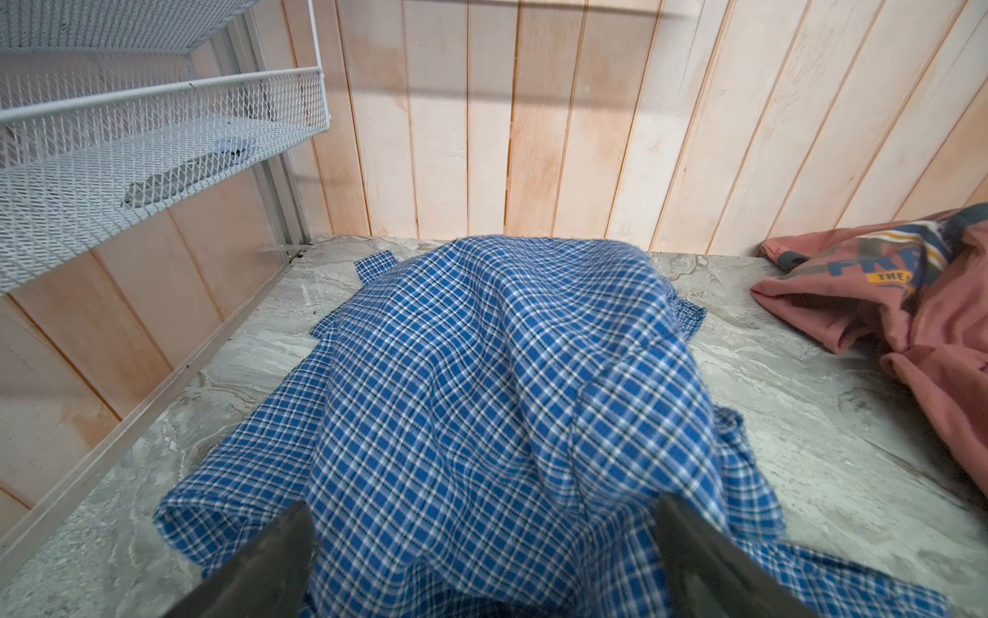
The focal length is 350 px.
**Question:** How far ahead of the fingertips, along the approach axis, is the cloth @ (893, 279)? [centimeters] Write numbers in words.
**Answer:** eighteen centimetres

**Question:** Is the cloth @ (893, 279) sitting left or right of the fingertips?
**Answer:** right

